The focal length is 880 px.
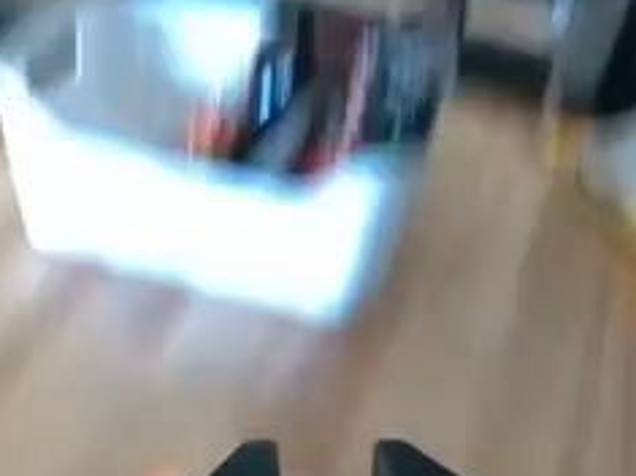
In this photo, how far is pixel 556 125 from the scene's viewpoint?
1.917 ft

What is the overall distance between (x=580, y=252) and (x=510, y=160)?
97 millimetres

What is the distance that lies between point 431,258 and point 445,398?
104 millimetres

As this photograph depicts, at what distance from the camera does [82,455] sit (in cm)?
31.4

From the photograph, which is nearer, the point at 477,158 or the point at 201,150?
the point at 201,150

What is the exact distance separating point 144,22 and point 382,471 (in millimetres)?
425

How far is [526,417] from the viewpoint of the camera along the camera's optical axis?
1.186 feet

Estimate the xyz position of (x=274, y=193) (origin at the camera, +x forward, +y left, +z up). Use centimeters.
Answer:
(36.3, 1.8, 1.7)

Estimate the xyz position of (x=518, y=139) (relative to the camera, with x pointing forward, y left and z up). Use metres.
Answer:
(0.575, -0.126, 0.061)

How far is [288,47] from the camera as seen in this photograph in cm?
40.1

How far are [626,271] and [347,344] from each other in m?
0.167

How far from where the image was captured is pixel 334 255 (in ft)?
1.229

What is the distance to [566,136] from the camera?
0.577 m

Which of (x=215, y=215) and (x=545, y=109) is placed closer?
(x=215, y=215)

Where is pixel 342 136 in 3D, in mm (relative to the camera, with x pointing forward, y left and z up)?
(374, -9, 41)

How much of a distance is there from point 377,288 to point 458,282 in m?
0.046

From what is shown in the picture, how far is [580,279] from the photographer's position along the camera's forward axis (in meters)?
0.451

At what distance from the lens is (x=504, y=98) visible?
24.58 inches

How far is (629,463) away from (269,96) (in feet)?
0.704

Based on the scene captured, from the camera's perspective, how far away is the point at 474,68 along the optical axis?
0.629 meters
